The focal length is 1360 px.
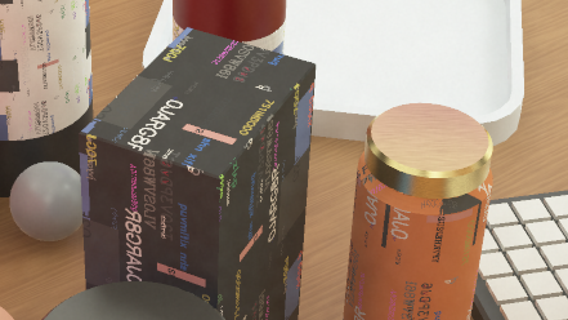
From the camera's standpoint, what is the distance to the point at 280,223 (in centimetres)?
59.6

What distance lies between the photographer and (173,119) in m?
0.54

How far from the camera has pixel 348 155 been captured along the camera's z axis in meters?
0.81

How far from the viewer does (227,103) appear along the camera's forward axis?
0.55m

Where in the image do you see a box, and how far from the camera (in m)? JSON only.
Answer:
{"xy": [208, 190], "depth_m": 0.517}

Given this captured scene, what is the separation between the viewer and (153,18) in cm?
93.1

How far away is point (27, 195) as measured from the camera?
2.340 feet

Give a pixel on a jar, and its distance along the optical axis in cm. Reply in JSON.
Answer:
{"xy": [415, 247], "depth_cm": 60.1}

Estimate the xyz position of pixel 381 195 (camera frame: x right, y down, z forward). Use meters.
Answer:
(0.042, 0.015, 0.596)

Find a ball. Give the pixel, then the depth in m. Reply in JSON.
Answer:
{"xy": [48, 201], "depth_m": 0.711}

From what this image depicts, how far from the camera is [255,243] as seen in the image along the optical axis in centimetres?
57.2

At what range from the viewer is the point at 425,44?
914mm
